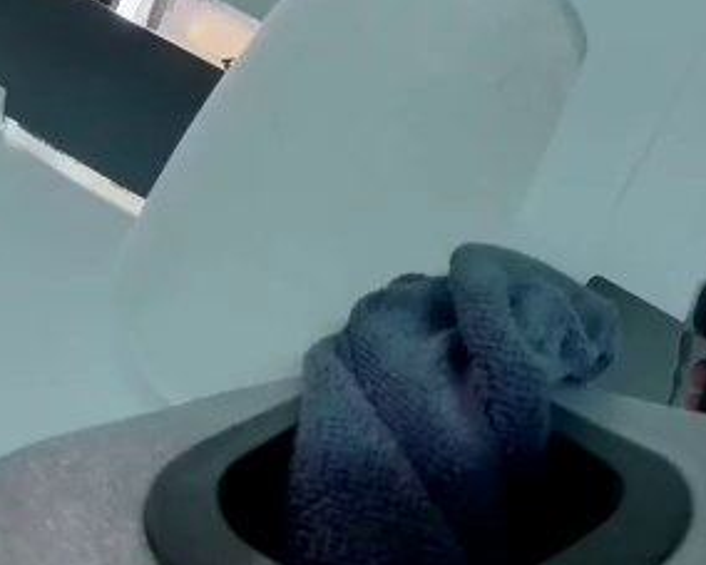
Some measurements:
**Which is more close to camera, point (664, 227) or point (379, 479)?**
point (379, 479)

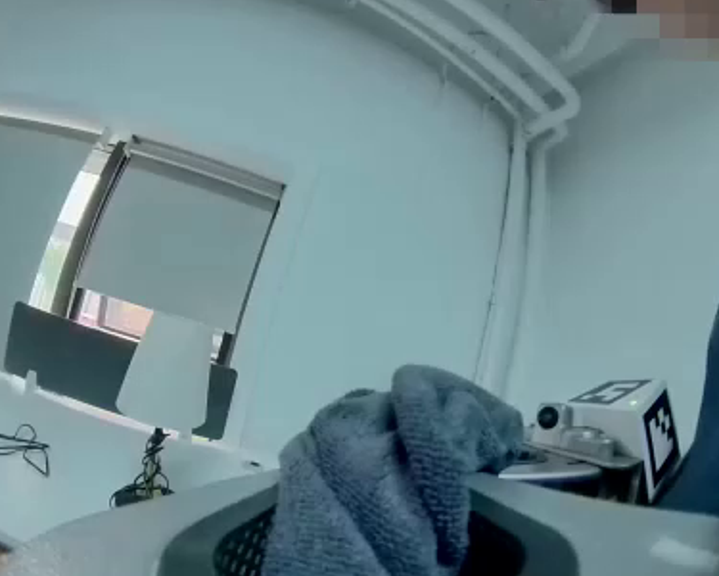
**Which is more close to camera, the cloth seen at (378, 525) or point (604, 106)?**
cloth seen at (378, 525)

